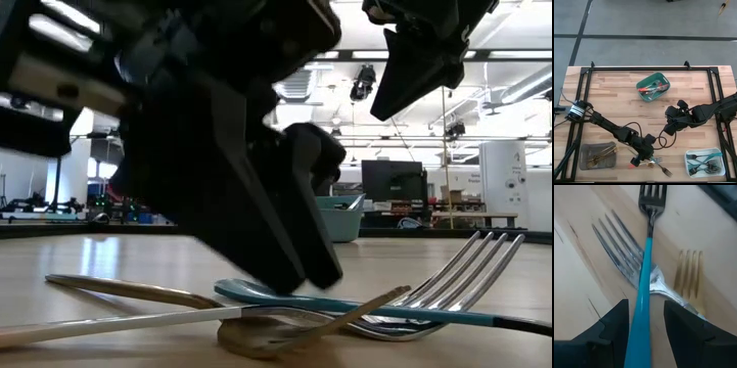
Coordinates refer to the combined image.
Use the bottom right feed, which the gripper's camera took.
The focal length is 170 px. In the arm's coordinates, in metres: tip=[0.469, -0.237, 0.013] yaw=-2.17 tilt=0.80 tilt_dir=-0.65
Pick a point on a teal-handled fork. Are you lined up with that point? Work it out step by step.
Teal-handled fork: at (645, 261)
Going straight down, the gripper lands at: (646, 309)
Gap right in the picture ≈ 0.000 m
Gap up in the picture ≈ 0.037 m
Picture right, in the arm's axes = (cos(yaw), sin(yaw)) = (cos(-2.17), sin(-2.17)) = (-0.564, -0.826)
Picture up, in the arm's axes = (-sin(yaw), cos(yaw)) = (0.826, -0.564)
Move = gap right · picture right + gap up · picture up = 0.000 · (-0.564, -0.826) + 0.037 · (0.826, -0.564) = (0.031, -0.021) m
Goal = tip + move = (0.469, -0.237) + (0.031, -0.021) = (0.500, -0.258) m
Length of the move = √(0.031² + (-0.021)²) = 0.037 m
Lined up (within 0.02 m)? 0.037 ≥ 0.02, so no
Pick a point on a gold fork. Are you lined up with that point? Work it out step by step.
Gold fork: at (690, 272)
Going straight down, the gripper lands at: (646, 309)
Gap right in the picture ≈ 0.036 m
Gap up in the picture ≈ 0.031 m
Picture right, in the arm's axes = (cos(yaw), sin(yaw)) = (cos(-2.17), sin(-2.17)) = (-0.564, -0.826)
Picture up, in the arm's axes = (-sin(yaw), cos(yaw)) = (0.826, -0.564)
Move = gap right · picture right + gap up · picture up = 0.036 · (-0.564, -0.826) + 0.031 · (0.826, -0.564) = (0.005, -0.047) m
Goal = tip + move = (0.469, -0.237) + (0.005, -0.047) = (0.474, -0.284) m
Length of the move = √(0.005² + (-0.047)²) = 0.047 m
Lined up (within 0.02 m)? 0.047 ≥ 0.02, so no
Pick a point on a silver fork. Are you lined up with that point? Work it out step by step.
Silver fork: at (620, 251)
Going straight down, the gripper lands at: (646, 309)
Gap right in the picture ≈ -0.020 m
Gap up in the picture ≈ 0.048 m
Picture right, in the arm's axes = (cos(yaw), sin(yaw)) = (cos(-2.17), sin(-2.17)) = (-0.564, -0.826)
Picture up, in the arm's axes = (-sin(yaw), cos(yaw)) = (0.826, -0.564)
Move = gap right · picture right + gap up · picture up = -0.020 · (-0.564, -0.826) + 0.048 · (0.826, -0.564) = (0.051, -0.011) m
Goal = tip + move = (0.469, -0.237) + (0.051, -0.011) = (0.520, -0.248) m
Length of the move = √(0.051² + (-0.011)²) = 0.052 m
Lined up (within 0.02 m)? 0.052 ≥ 0.02, so no
